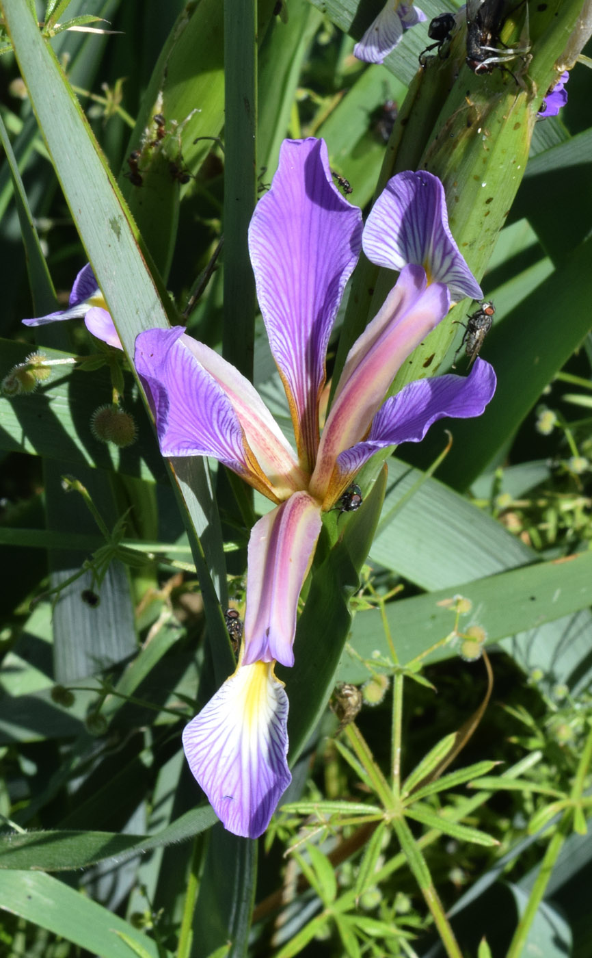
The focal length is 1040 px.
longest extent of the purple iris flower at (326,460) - 7 centimeters
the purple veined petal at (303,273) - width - 1 centimeter
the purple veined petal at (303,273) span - 4 centimeters
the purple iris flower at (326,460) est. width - 4 centimeters
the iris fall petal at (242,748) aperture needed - 1 centimeter
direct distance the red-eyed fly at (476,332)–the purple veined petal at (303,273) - 2 centimeters
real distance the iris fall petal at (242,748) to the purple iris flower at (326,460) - 3 centimeters
